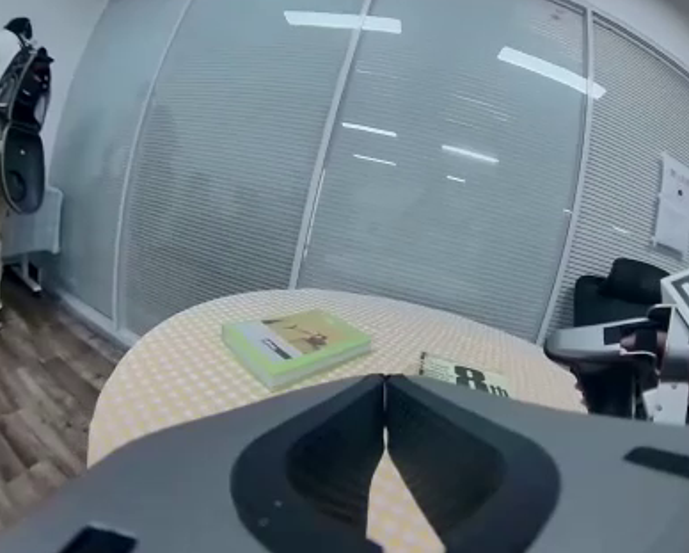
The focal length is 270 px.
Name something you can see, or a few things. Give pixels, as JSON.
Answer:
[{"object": "glass partition", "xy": [388, 130]}]

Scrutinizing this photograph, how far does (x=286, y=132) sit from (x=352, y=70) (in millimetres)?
389

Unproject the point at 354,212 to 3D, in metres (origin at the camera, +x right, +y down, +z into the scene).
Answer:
(0.037, -0.255, 1.044)

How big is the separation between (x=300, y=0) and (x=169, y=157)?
100.4cm

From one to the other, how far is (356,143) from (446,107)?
0.40 metres

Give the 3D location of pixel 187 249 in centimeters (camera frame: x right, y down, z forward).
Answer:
(-75.4, -11.4, 120.4)

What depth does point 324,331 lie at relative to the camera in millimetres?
519

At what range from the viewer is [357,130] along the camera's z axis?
98.2cm

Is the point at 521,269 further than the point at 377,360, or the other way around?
the point at 521,269

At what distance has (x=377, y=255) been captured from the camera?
3.466 ft

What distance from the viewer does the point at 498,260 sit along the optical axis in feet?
3.19

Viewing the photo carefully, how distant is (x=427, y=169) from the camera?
0.96m

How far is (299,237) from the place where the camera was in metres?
1.09

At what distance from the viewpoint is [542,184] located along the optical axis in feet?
2.89

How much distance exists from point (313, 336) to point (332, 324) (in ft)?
0.26

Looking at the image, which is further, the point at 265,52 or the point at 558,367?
the point at 265,52

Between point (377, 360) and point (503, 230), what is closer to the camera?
point (377, 360)

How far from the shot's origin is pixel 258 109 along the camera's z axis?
103.4 cm
